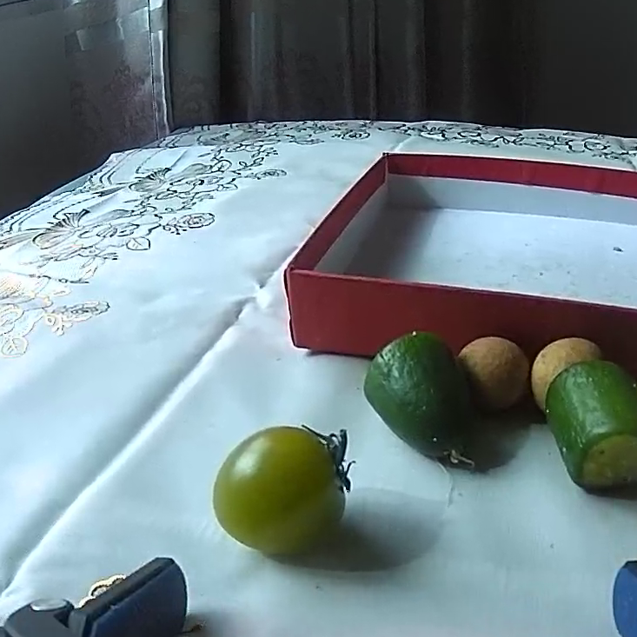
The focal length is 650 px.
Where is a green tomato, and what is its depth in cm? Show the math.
Position in the image: (281, 489)
Edges: (213, 490), (347, 490)
Apparent size = 347 - 213 = 134 px
Real size ≈ 3.4 cm
Distance from the camera = focal length · real size / apparent size = 650 · 3.4 / 134 = 16.5 cm
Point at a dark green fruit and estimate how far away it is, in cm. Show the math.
Position in the image: (416, 383)
Edges: (386, 346), (464, 449)
Apparent size = √((464 - 386)² + (449 - 346)²) = 129 px
Real size ≈ 4.0 cm
Distance from the camera = focal length · real size / apparent size = 650 · 4.0 / 129 = 20.2 cm
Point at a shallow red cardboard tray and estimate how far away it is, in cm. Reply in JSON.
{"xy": [454, 246], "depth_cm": 33.4}
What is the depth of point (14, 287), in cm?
31.9
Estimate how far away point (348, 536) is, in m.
0.174
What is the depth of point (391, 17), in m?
0.862
